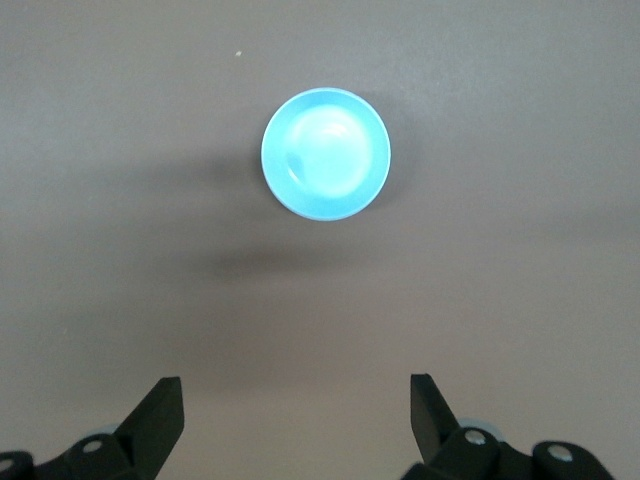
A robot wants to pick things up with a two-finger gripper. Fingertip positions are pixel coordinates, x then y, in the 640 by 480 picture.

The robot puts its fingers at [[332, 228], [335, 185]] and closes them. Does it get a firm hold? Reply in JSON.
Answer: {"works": true}

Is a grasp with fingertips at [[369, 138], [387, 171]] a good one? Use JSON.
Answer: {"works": false, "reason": "finger_hits_object"}

